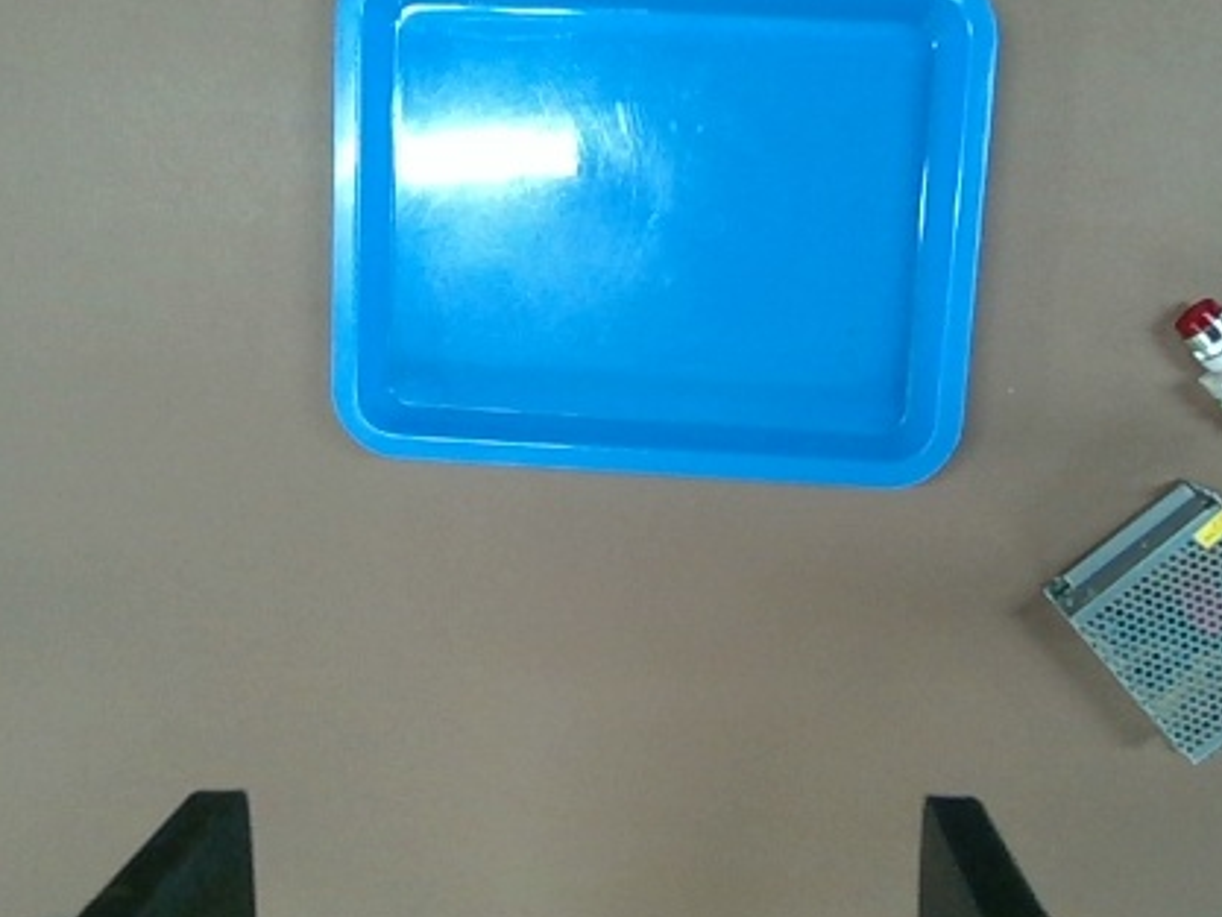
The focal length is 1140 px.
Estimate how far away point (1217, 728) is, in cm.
60.7
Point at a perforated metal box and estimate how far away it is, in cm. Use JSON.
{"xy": [1179, 602], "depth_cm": 59.5}
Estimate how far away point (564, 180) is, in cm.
60.9
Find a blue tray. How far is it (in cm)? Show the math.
Location: (657, 197)
Edges: (334, 194), (981, 229)
Size in pixels = √((981 − 334)² + (229 − 194)²) = 648 px
Real size ≈ 33.4 cm
Distance from the camera = focal length × real size ÷ size in pixels = 1140 × 33.4 ÷ 648 = 58.8 cm
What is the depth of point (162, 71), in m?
0.610
